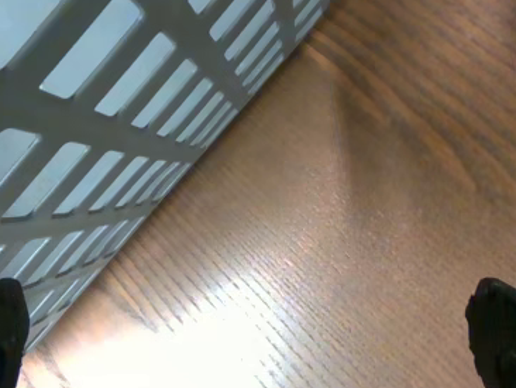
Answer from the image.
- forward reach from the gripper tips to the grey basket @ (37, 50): 0.4 inches
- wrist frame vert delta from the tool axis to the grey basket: up: 2.0 inches
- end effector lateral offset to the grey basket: left: 1.4 inches
